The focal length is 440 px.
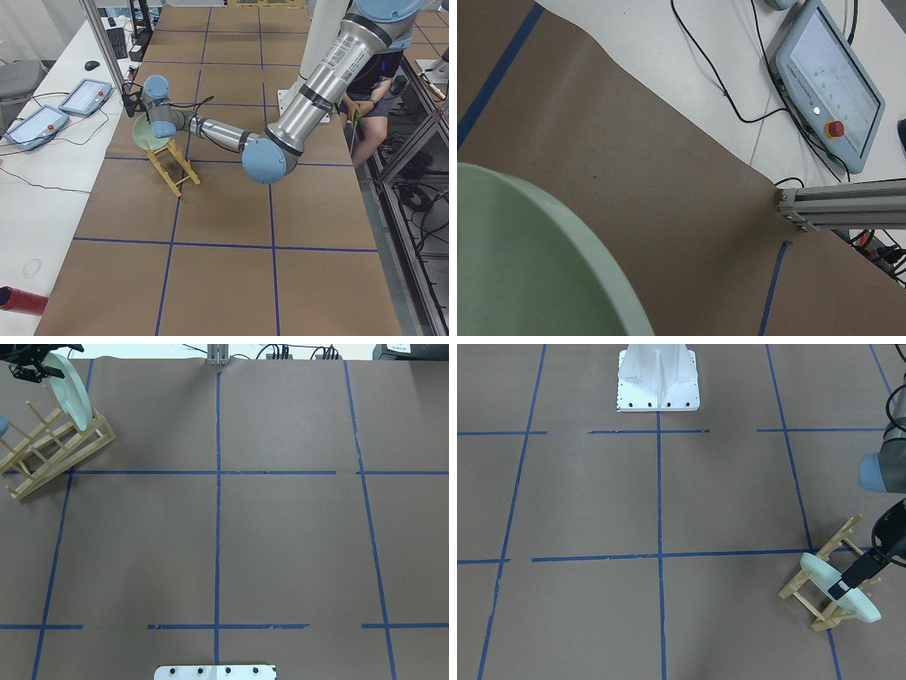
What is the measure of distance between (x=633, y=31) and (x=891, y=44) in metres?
0.774

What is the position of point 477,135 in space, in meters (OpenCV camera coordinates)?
(-0.165, -0.026, 0.344)

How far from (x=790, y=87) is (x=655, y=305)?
46.9cm

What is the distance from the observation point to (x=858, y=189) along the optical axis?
19.57 inches

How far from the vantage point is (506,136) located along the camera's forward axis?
0.360 metres

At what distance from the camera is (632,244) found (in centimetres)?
42.9

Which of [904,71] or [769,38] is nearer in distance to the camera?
[769,38]

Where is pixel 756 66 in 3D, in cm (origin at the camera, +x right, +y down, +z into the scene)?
(12.8, -17.3, 74.8)

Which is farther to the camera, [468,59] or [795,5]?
[795,5]

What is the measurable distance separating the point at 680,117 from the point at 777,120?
327 mm

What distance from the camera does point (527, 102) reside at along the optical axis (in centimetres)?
37.4

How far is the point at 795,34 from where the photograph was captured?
2.569 ft

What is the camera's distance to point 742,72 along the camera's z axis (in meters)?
0.724

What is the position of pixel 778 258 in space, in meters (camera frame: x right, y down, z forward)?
(0.120, 0.114, 0.564)

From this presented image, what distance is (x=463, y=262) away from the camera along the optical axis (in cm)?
23.8

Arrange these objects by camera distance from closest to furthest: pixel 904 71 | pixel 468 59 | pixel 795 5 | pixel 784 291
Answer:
pixel 468 59, pixel 784 291, pixel 795 5, pixel 904 71

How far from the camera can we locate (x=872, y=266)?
70.8 centimetres

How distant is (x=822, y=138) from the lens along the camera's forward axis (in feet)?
2.613

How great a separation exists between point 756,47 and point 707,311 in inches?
18.26

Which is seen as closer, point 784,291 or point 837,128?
point 784,291

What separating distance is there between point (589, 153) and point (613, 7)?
25.6 cm

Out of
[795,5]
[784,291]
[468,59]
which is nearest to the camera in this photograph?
[468,59]

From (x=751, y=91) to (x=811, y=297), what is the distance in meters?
0.332
